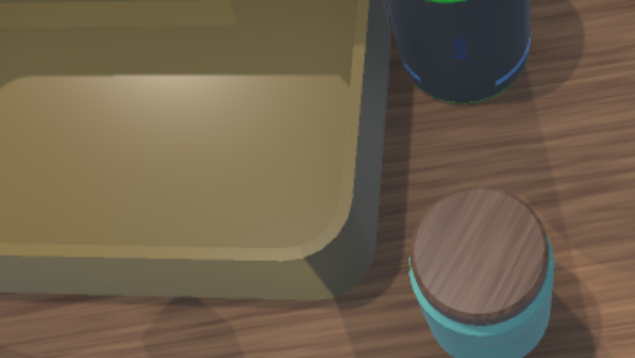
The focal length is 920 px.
The image puts the jar at (483, 275) at a depth of 0.367 m.
The image puts pixel (43, 240) at a depth of 0.526 m.
The image puts the bin at (115, 110) at a depth of 0.548 m.
The image puts pixel (275, 39) at a depth of 0.544 m.
The image puts pixel (321, 2) at a depth of 0.547 m.
The image puts pixel (137, 192) at a depth of 0.525 m.
